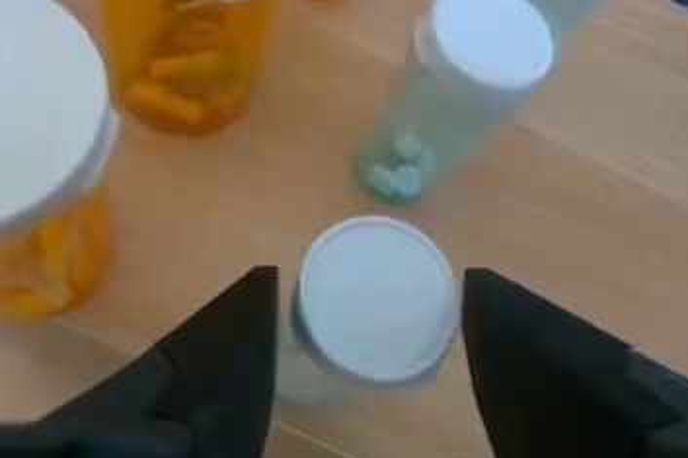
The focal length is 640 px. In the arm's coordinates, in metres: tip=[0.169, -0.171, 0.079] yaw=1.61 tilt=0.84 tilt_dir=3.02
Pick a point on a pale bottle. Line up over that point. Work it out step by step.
Pale bottle: at (371, 303)
Spot straight below the gripper: (369, 297)
Error right in the picture ~ -0.001 m
Error up in the picture ~ -0.003 m
Picture right, in the arm's axes = (cos(yaw), sin(yaw)) = (cos(1.61), sin(1.61)) = (-0.039, 0.999)
Picture up, in the arm's axes = (-sin(yaw), cos(yaw)) = (-0.999, -0.039)
Move = error right * picture right + error up * picture up = -0.001 * (-0.039, 0.999) + (-0.003) * (-0.999, -0.039) = (0.003, -0.001) m
Target = tip + move = (0.169, -0.171) + (0.003, -0.001) = (0.172, -0.172) m
Distance to move = sqrt(0.003**2 + (-0.001)**2) = 0.003 m
Lined up before the move (within 0.02 m)? 0.003 < 0.02, so yes
